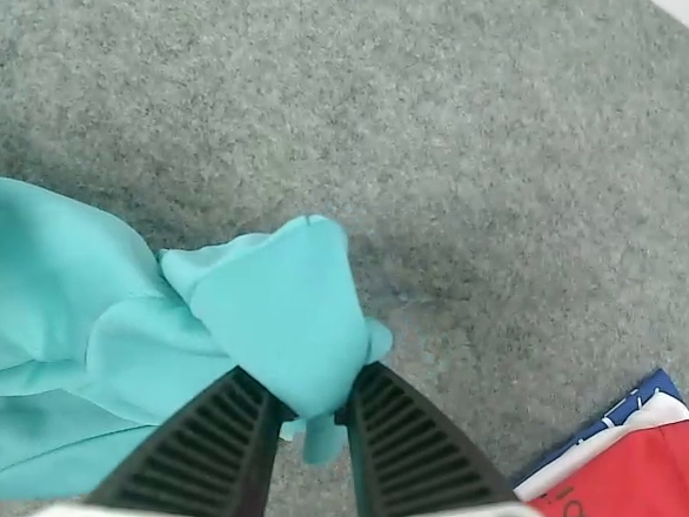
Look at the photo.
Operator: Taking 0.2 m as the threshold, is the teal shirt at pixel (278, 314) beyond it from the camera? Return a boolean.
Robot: False
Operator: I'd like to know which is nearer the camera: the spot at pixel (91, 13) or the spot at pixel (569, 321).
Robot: spot at pixel (91, 13)
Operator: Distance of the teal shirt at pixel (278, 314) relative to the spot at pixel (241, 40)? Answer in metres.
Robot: 0.220
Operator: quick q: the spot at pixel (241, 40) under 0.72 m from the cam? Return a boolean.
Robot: True
